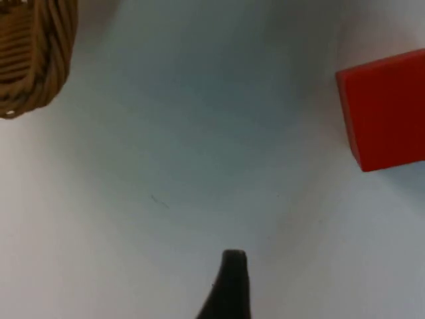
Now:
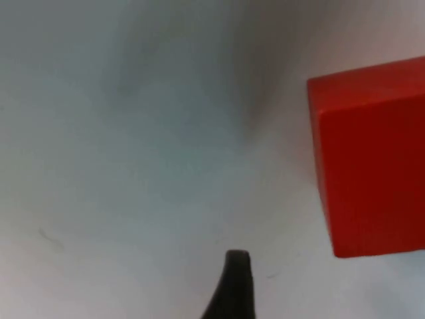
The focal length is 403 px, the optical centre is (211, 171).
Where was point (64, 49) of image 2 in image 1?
[175, 66]
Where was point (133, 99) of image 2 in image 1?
[219, 95]
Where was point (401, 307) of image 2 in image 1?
[424, 240]
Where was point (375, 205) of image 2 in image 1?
[386, 132]
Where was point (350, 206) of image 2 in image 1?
[370, 134]
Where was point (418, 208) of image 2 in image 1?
[413, 131]
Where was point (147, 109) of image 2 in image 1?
[229, 101]
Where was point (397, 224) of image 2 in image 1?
[401, 144]
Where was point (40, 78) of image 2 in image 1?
[159, 86]
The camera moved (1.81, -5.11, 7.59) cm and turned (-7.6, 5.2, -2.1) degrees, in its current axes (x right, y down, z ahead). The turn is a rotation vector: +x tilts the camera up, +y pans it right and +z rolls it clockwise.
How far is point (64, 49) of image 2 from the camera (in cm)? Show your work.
In image 1: (175, 66)
Lens distortion: small
Corrected for the turn = (175, 66) rotated by (7.6, -5.2, 2.1) degrees = (140, 3)
Disparity in x = 140 − 64 = 76 px
Pixels from centre = 140 − 211 = -71 px
Depth = (focal length × move right − pixels from centre × move ahead) ÷ disparity = (403 × 1.81 − (-71) × 7.59) ÷ 76 = (729.43 − (-538.89)) ÷ 76 = 1268.32 ÷ 76 = 16.7 cm
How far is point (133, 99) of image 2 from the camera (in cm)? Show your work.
In image 1: (219, 95)
Lens distortion: small
Corrected for the turn = (219, 95) rotated by (7.6, -5.2, 2.1) degrees = (186, 37)
Disparity in y = 37 − 99 = -62 px
Pixels from centre = 37 − 171 = -134 px
Depth = (focal length × move down − pixels from centre × move ahead) ÷ disparity = (403 × (-5.11) − (-134) × 7.59) ÷ (-62) = (-2059.33 − (-1017.06)) ÷ (-62) = -1042.27 ÷ (-62) = 16.8 cm
